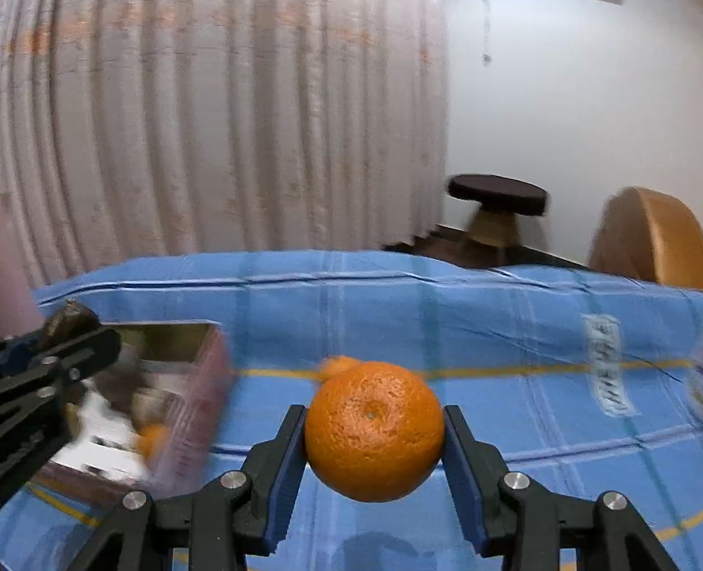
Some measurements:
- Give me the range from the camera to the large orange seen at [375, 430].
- 9.1 cm
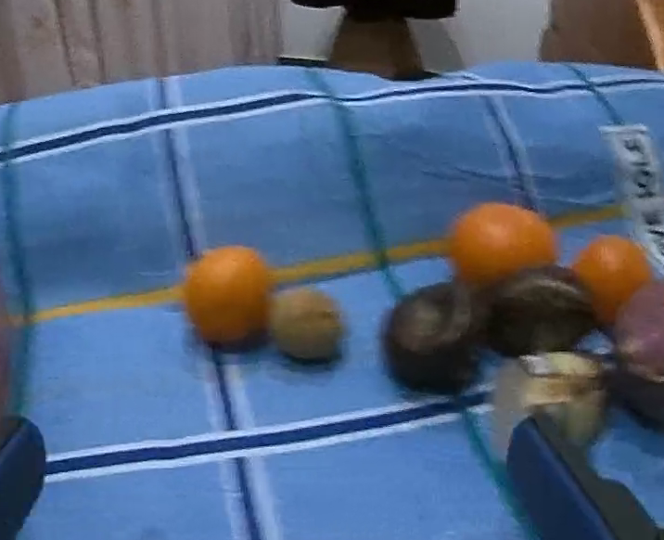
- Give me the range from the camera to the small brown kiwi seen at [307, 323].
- 19.7 cm
